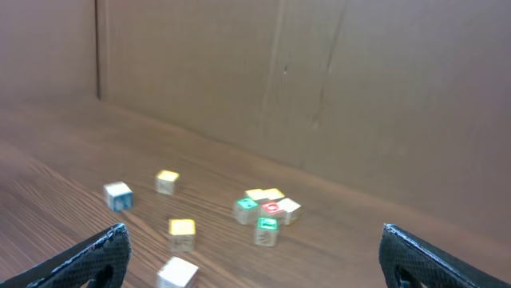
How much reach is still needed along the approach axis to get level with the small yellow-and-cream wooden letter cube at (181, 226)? Close to 8.0 inches.
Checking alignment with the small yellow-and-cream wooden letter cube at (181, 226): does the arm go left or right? Should be left.
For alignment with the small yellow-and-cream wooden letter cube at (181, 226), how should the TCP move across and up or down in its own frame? It's 3.9 inches left and 7.1 inches down in the gripper's frame.
